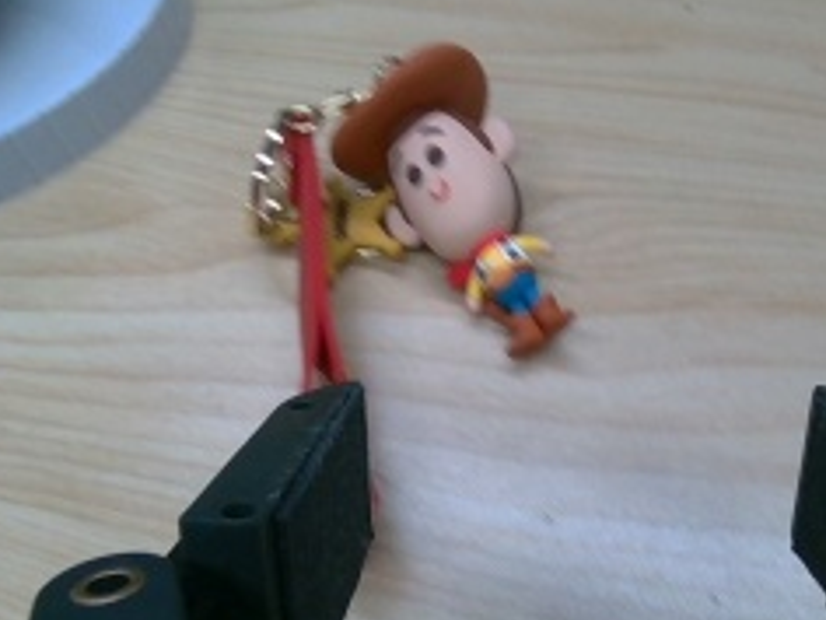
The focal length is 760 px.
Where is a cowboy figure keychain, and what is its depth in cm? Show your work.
Pixel: (425, 148)
Opposite edges: (301, 261), (517, 188)
Span in pixels = √((517 - 301)² + (261 - 188)²) = 228 px
True span ≈ 4.9 cm
Distance from the camera = focal length · true span / span in pixels = 760 · 4.9 / 228 = 16.3 cm
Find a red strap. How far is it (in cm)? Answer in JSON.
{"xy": [316, 320], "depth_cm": 14.9}
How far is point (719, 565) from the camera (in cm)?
14.0
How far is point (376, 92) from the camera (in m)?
0.165
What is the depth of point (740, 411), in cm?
15.7
